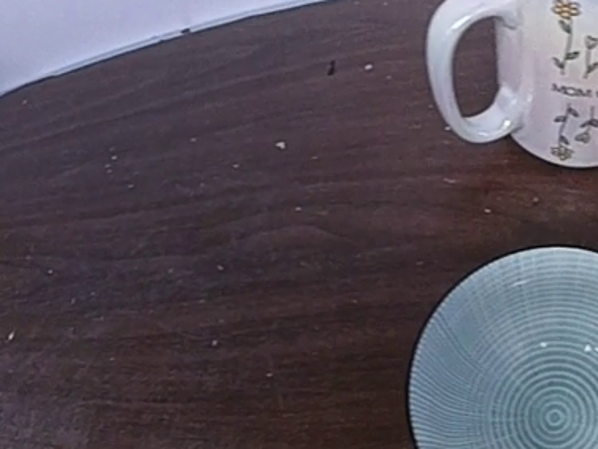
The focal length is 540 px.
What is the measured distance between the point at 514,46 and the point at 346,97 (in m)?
0.141

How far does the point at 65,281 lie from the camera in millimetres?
337

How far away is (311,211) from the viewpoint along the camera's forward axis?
310mm

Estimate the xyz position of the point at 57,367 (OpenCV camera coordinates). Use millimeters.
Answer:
(-149, 87, 301)

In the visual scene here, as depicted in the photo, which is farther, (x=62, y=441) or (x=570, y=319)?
(x=62, y=441)

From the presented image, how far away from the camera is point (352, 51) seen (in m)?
0.381

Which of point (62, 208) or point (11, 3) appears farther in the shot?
point (11, 3)

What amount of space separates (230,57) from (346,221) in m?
0.197

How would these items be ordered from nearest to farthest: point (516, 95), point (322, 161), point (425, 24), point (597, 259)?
point (597, 259) < point (516, 95) < point (322, 161) < point (425, 24)

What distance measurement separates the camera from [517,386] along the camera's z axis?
20.6 centimetres

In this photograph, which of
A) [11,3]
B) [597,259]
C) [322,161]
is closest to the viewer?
[597,259]

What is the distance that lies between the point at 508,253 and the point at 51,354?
0.275 metres

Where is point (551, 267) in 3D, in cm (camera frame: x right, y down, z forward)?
(9.8, 1.5, 19.4)

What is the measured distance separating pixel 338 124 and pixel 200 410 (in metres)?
0.194

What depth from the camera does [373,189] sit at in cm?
30.6

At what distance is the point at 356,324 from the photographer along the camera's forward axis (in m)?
0.264

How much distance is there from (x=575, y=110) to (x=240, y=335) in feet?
0.674

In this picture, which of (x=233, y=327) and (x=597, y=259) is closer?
(x=597, y=259)

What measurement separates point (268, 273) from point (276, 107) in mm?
131

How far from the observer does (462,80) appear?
335 mm

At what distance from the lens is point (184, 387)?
0.270 meters

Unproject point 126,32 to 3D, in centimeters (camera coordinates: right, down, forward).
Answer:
(-16.9, -19.5, 49.8)

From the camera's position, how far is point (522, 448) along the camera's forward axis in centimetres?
19.3
